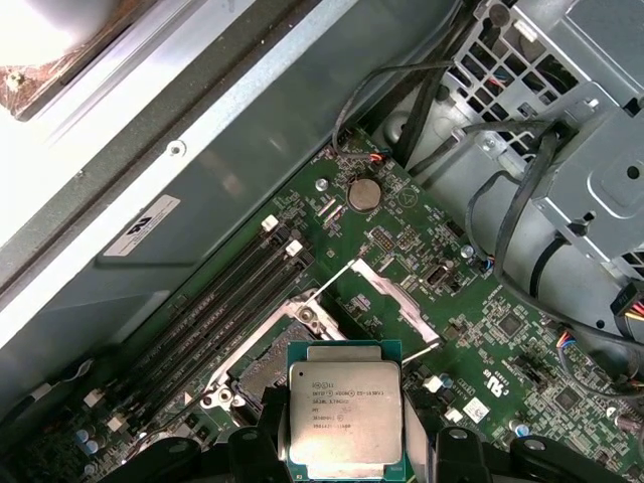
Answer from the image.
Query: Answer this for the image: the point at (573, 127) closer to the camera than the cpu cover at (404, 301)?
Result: Yes.
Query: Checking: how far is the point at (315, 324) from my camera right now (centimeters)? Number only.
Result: 24.6
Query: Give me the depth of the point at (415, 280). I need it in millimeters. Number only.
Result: 250
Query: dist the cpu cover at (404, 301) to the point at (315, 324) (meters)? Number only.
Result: 0.057
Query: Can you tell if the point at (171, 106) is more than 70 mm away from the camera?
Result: Yes.
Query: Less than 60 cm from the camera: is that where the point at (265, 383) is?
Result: Yes.
